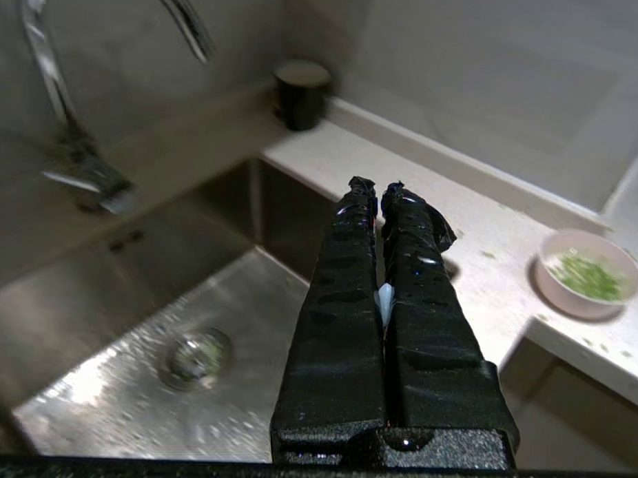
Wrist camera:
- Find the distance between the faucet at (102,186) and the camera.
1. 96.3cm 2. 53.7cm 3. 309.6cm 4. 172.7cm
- 2
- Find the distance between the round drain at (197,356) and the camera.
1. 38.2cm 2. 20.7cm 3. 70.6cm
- 3
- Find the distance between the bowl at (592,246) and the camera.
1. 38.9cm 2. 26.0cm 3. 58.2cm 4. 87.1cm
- 3
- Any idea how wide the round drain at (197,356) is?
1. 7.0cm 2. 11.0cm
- 2
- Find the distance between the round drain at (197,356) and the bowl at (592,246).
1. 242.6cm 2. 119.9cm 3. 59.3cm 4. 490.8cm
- 3
